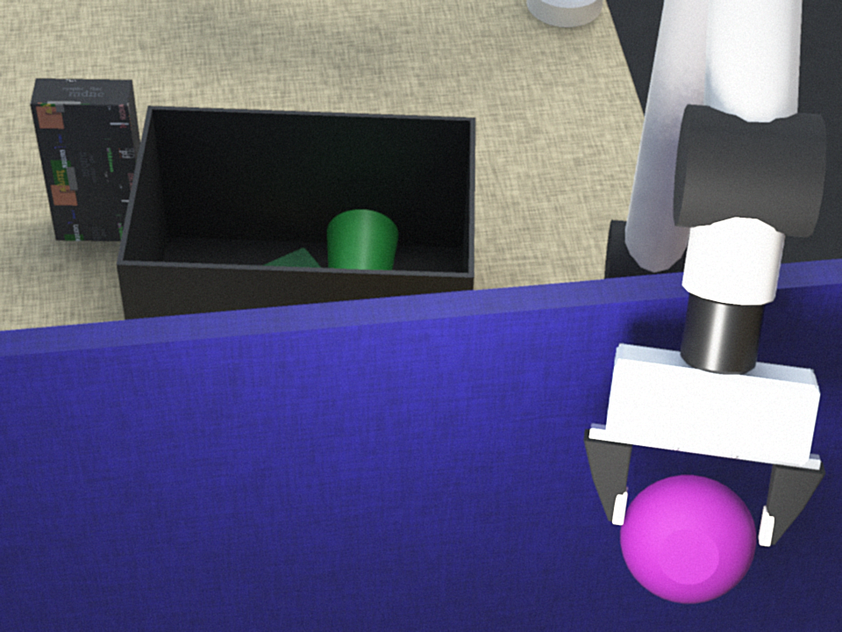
<question>Camera-wise, the box near 87,154 or the bowl near 688,539, which is closer?</question>
<answer>The bowl.</answer>
<question>I'd like the distance from the camera to the spot at pixel 369,235.</question>
<answer>5.3 ft.</answer>
<question>What's the camera depth reading for the spot at pixel 233,149?</question>
<answer>5.3 ft.</answer>
<question>Tell me the distance between the camera and the spot at pixel 436,180.</question>
<answer>5.4 ft.</answer>
<question>So how far is the bowl near 688,539 from the spot at pixel 736,32?</question>
<answer>1.0 ft.</answer>
<question>Which is at less depth: the spot at pixel 235,213 or the spot at pixel 736,32?</question>
<answer>The spot at pixel 736,32.</answer>
<question>Need depth of the spot at pixel 43,194 from the camera.</question>
<answer>5.8 ft.</answer>
